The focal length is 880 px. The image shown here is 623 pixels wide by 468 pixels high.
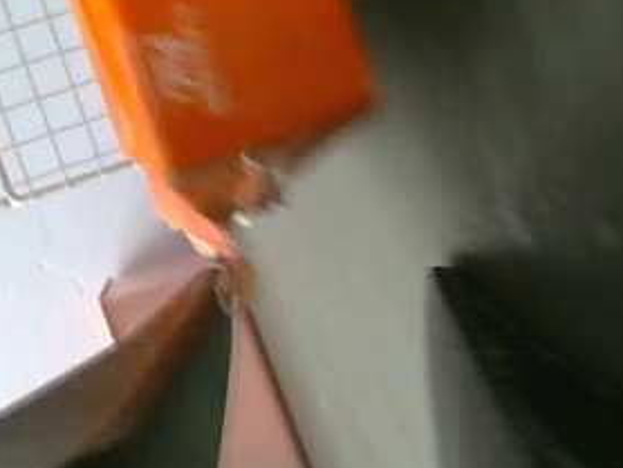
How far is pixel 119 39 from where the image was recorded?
3.49 inches

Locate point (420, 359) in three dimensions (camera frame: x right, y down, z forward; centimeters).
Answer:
(2.3, 2.6, 18.6)

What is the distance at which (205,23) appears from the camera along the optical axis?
88mm

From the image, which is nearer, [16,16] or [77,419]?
[77,419]

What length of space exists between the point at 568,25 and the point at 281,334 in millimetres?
368

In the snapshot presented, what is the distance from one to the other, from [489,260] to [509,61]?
0.038 m

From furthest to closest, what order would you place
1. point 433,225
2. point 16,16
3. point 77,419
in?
point 16,16 > point 433,225 > point 77,419

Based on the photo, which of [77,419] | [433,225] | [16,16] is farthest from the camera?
[16,16]

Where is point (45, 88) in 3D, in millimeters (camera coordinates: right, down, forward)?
(-221, -122, 735)

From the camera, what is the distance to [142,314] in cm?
55.1

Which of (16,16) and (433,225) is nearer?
(433,225)

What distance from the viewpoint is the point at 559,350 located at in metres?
0.113

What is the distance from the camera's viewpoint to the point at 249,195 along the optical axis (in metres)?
0.103

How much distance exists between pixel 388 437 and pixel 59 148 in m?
0.554

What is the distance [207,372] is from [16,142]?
671 millimetres

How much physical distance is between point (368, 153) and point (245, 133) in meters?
0.074

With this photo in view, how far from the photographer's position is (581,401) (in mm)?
90

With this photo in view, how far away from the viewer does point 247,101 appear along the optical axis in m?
0.090

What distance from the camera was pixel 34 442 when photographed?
3.14 inches

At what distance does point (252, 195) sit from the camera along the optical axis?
10.4cm

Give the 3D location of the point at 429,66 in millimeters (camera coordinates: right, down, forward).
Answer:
(16, -23, 117)

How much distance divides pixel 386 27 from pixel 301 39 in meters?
0.040
